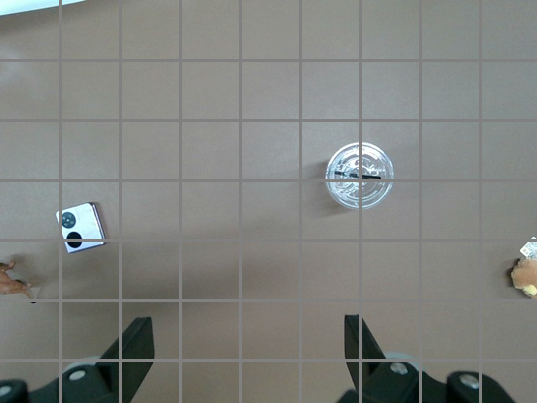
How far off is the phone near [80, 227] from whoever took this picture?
63.6 cm
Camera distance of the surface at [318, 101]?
59.9 cm
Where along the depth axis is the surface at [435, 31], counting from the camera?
57.6 cm
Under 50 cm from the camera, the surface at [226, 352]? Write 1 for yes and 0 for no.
0
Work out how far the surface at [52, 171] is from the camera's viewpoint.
63.7 cm
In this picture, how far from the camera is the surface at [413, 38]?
57.9 cm
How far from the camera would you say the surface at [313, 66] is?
59.3 cm
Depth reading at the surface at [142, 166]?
62.6 cm
